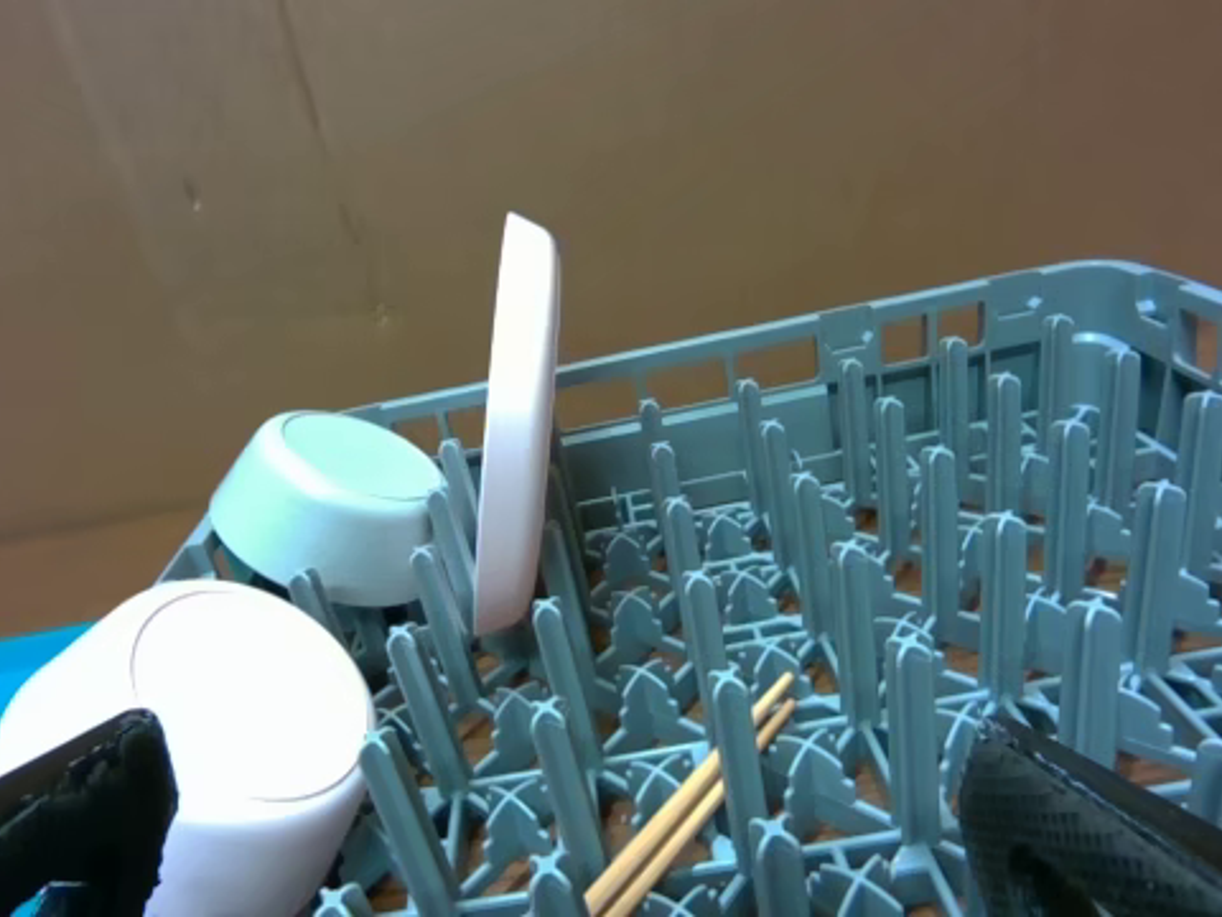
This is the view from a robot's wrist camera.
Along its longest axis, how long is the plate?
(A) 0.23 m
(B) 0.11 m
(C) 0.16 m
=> C
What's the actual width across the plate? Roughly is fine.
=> 0.02 m
